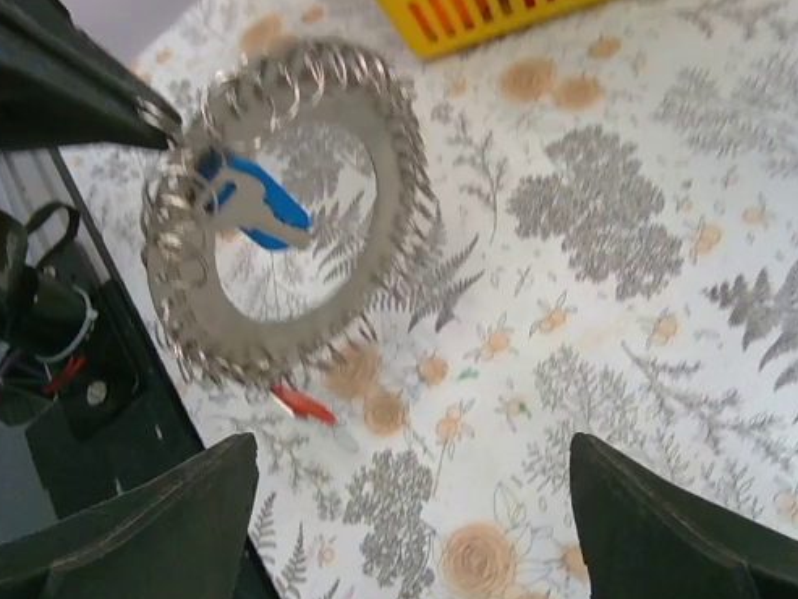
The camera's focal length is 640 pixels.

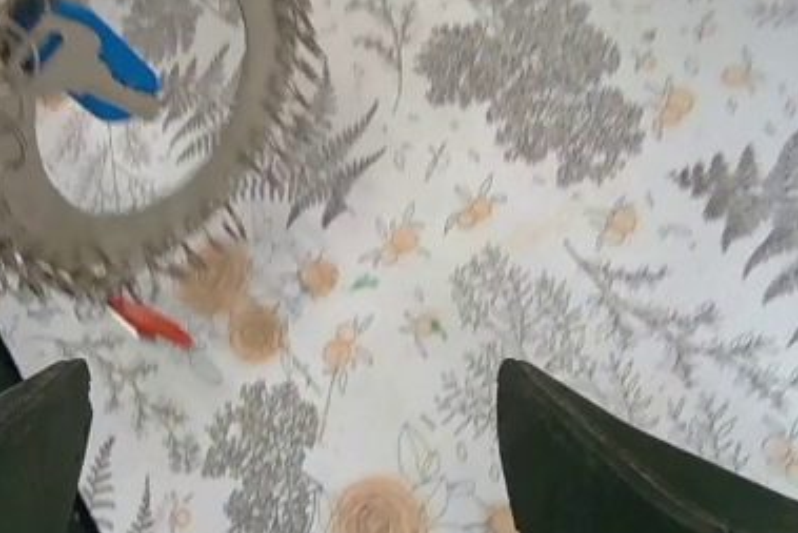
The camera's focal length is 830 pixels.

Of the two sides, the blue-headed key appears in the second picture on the left.
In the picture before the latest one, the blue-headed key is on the left.
